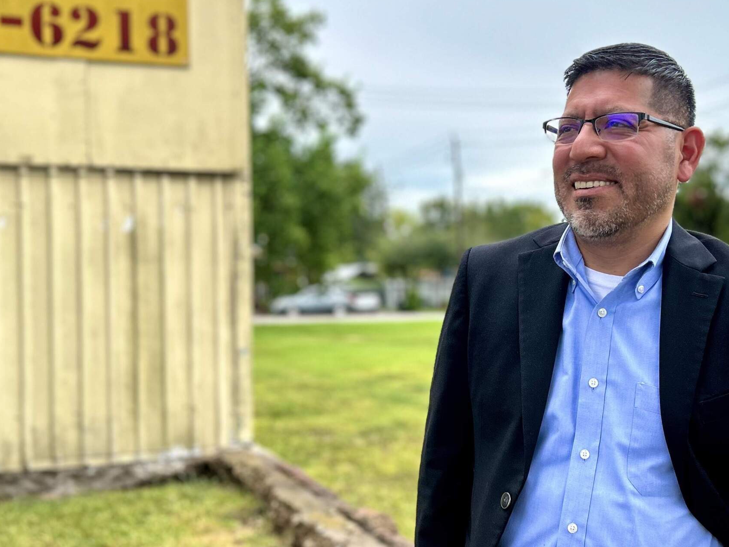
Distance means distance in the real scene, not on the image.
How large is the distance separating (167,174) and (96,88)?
854 millimetres

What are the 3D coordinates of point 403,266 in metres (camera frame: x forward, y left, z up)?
(63.02, -2.57, 0.43)

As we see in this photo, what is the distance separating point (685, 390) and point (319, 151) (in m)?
28.3

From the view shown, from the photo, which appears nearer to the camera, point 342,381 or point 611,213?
point 611,213

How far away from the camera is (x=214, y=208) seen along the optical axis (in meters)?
8.40

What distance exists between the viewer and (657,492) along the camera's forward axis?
1828mm

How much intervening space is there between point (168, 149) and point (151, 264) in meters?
0.96

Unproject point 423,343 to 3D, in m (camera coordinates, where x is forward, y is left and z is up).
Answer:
(24.34, -1.51, -1.76)

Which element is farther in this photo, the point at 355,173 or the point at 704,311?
the point at 355,173

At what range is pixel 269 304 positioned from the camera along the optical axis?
41.8 meters

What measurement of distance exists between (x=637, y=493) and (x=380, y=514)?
460 cm

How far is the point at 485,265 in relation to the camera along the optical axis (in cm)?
212

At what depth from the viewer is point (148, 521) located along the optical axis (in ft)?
22.4

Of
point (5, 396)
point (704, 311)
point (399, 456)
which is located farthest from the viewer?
point (399, 456)

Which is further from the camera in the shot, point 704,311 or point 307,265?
point 307,265

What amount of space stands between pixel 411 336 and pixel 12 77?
20033mm

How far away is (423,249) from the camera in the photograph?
62006 mm

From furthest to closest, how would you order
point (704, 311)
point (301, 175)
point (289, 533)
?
point (301, 175)
point (289, 533)
point (704, 311)

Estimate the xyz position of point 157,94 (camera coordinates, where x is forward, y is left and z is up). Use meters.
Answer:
(8.16, 1.68, 1.46)

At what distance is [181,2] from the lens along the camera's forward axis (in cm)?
824

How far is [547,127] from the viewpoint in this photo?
6.74 feet

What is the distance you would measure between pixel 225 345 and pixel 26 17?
3.01 m

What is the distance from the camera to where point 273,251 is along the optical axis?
2844 cm
